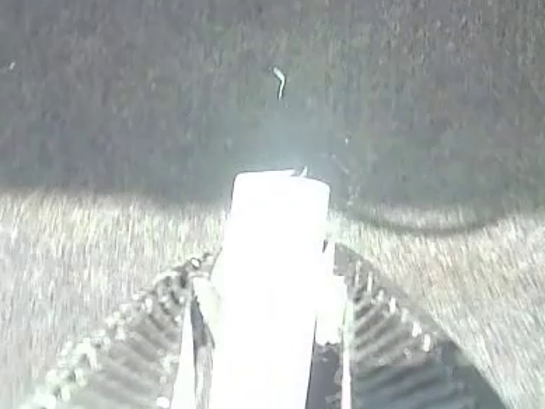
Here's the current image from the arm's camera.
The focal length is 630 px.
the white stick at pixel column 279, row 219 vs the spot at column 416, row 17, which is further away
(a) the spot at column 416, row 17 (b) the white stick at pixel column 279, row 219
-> a
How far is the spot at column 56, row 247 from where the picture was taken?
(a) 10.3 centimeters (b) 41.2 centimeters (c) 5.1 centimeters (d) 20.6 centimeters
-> d
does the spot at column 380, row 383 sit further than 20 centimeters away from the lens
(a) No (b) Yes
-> a
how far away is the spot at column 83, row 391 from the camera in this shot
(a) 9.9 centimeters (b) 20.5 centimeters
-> a
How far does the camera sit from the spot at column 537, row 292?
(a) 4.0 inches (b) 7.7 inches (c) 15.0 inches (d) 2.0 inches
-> b
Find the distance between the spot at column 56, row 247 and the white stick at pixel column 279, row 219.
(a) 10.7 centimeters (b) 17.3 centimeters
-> a
